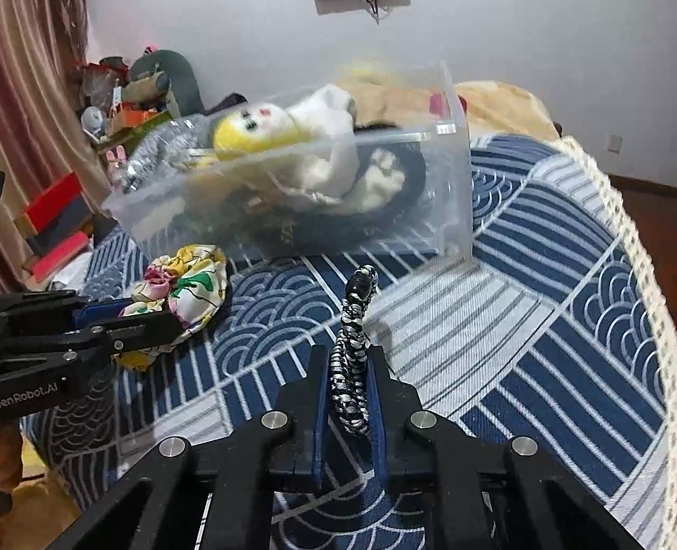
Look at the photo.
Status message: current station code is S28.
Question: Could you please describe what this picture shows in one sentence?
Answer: Two black robot grippers are working over a blue and white patterned cloth, with a colourful floral fabric item and a clear plastic bin of soft items on it.

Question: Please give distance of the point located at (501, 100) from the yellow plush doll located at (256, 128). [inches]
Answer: 26.8 inches

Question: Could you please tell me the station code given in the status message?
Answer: S28

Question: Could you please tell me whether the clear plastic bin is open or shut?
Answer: Open at the top

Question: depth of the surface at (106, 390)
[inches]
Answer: 6.4 inches

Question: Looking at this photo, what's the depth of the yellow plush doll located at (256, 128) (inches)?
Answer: 6.2 inches

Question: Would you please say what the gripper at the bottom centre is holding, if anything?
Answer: A black and white patterned band

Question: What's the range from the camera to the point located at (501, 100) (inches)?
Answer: 23.7 inches

